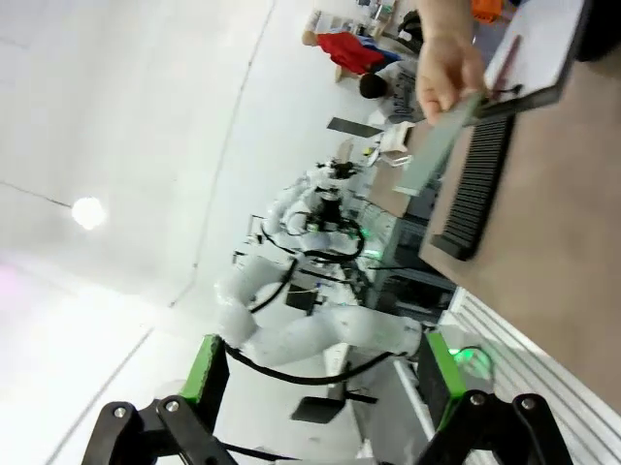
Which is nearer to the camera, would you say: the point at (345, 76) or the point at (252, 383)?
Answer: point at (252, 383)
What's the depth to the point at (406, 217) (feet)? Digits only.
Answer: 6.6
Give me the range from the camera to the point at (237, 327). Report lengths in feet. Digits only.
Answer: 2.9
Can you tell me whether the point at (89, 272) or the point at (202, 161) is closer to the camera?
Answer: point at (89, 272)
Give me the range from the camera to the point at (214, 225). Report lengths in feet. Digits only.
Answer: 17.9
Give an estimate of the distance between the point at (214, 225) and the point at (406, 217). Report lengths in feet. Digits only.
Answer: 13.2
